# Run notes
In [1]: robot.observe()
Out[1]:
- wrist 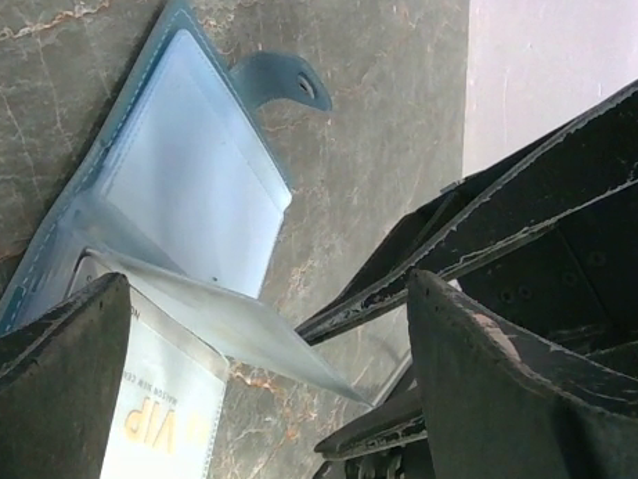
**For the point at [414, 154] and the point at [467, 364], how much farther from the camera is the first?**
0.372 m.

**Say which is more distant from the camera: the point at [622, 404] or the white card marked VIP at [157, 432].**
The white card marked VIP at [157, 432].

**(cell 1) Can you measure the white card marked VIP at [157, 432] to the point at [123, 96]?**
0.097 m.

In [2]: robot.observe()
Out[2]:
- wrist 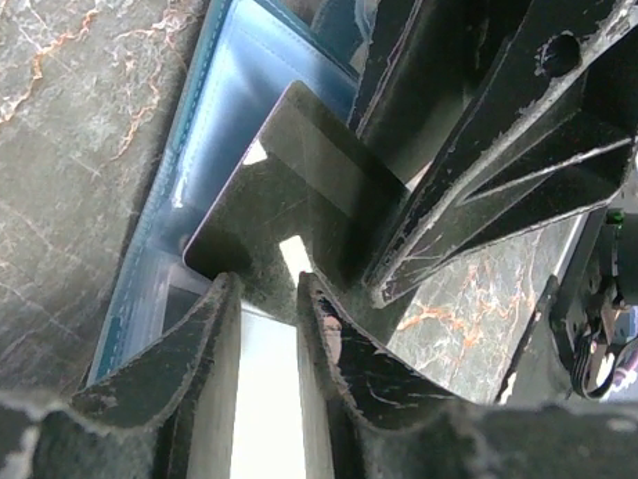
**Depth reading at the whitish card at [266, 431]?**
0.178 m.

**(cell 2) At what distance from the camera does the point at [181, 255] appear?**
0.153 m.

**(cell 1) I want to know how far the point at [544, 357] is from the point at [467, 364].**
0.014 m.

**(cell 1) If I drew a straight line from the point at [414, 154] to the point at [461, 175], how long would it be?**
0.213 m.

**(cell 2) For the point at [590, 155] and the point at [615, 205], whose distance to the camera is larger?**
The point at [615, 205].

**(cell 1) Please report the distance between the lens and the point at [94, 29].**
0.155 m.

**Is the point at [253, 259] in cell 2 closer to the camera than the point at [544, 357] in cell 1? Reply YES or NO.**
NO.

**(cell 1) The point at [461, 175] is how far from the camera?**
0.674 m.

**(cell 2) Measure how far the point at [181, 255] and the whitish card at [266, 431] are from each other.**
0.061 m.

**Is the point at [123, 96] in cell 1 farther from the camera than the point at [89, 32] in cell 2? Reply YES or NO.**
YES.

